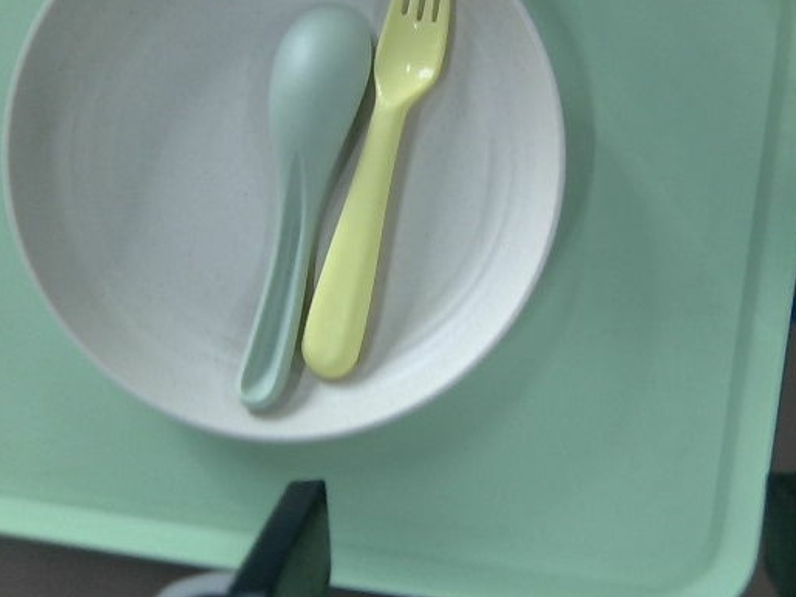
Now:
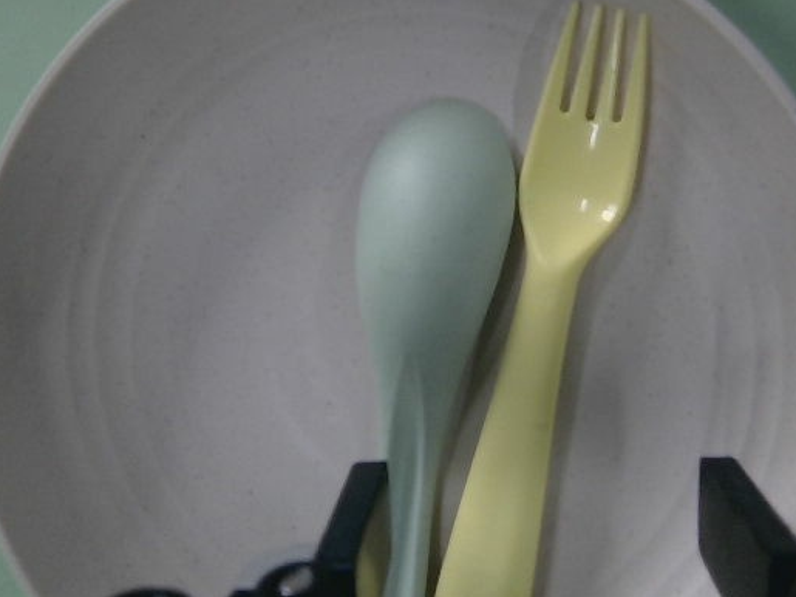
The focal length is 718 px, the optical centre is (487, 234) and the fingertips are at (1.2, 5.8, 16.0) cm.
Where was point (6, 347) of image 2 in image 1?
[33, 143]
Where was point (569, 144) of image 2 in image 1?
[405, 33]
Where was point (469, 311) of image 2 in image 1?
[336, 127]
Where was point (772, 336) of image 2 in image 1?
[518, 157]
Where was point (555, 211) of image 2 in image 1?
[394, 72]
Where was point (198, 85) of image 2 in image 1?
out of view
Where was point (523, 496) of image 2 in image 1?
[366, 250]
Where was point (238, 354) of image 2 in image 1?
[187, 159]
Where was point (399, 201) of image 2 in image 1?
[296, 57]
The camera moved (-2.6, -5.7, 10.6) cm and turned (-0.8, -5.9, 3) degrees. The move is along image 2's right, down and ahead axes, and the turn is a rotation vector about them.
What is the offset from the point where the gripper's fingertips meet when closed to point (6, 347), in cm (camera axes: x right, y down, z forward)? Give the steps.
In image 1: (33, 143)
Lens distortion: small
Without the rotation = (33, 143) rotated by (0.8, 5.9, -3) degrees = (126, 159)
Disparity in y = 159 − 347 = -188 px
Pixels from centre = 159 − 234 = -75 px
Depth = (focal length × move down − pixels from centre × move ahead) / disparity = (718 × (-5.7) − (-75) × 10.6) / (-188) = (-4092.6 − (-795)) / (-188) = -3297.6 / (-188) = 17.5 cm
Right of the camera = (x − centre x) × depth / focal length = (6 − 487) × 17.5 / 718 = -11.7 cm
Down from the camera = (y − centre y) × depth / focal length = (347 − 234) × 17.5 / 718 = 2.8 cm
From the fingertips = (right, down, depth) − fingertips = (-11.7, 2.8, 17.5) − (1.2, 5.8, 16.0) = (-12.9, -3.0, 1.5) cm
Between the fingers? no
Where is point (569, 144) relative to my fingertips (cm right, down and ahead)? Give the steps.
In image 1: (405, 33)
Lens distortion: small
Without the rotation = (405, 33) rotated by (0.8, 5.9, -3) degrees = (468, 26)
Disparity in y = 26 − 144 = -118 px
Pixels from centre = 26 − 234 = -208 px
Depth = (focal length × move down − pixels from centre × move ahead) / disparity = (718 × (-5.7) − (-208) × 10.6) / (-118) = (-4092.6 − (-2204.8)) / (-118) = -1887.8 / (-118) = 16.0 cm
Right of the camera = (x − centre x) × depth / focal length = (569 − 487) × 16.0 / 718 = 1.8 cm
Down from the camera = (y − centre y) × depth / focal length = (144 − 234) × 16.0 / 718 = -2.0 cm
From the fingertips = (right, down, depth) − fingertips = (1.8, -2.0, 16.0) − (1.2, 5.8, 16.0) = (0.6, -7.8, 0.0) cm
Between the fingers? no
